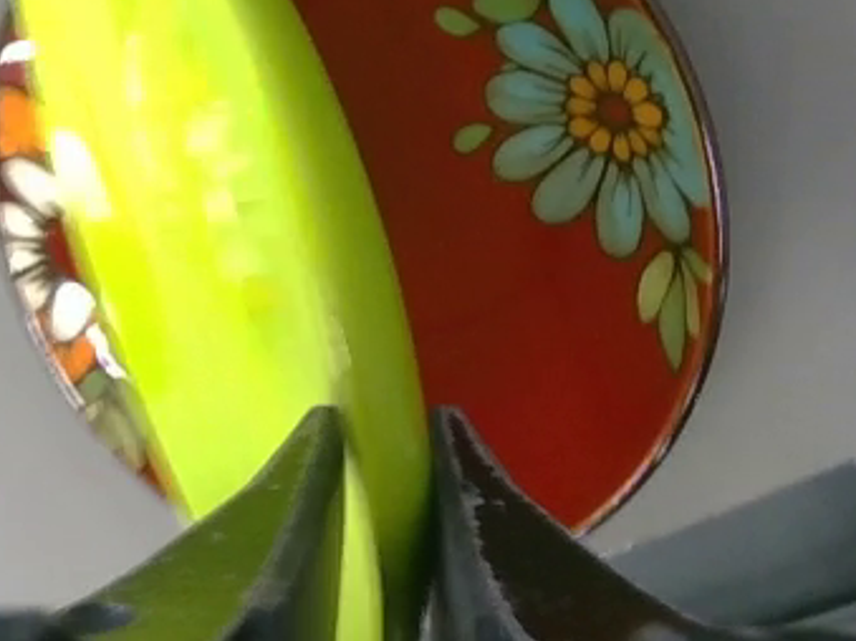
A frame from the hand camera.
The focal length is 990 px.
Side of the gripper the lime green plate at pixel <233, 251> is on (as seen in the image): left
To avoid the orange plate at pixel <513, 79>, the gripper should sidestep left.
